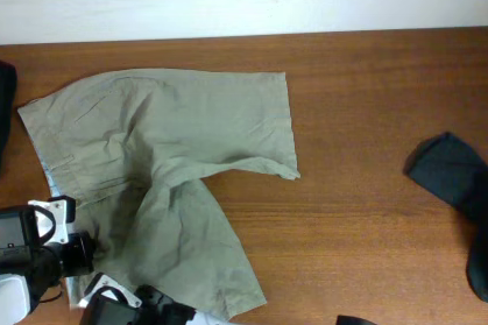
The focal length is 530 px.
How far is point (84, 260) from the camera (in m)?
0.831
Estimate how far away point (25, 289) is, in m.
0.654
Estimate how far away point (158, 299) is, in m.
0.769
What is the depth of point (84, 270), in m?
0.834
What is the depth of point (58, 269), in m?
0.801
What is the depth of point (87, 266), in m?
0.830
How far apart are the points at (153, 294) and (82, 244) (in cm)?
14.6
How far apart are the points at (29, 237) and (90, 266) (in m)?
0.119
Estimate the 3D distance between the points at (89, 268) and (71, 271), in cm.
3.4
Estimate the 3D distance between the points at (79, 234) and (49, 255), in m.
0.059
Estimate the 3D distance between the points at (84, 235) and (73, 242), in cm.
2.0
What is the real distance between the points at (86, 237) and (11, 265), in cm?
13.8
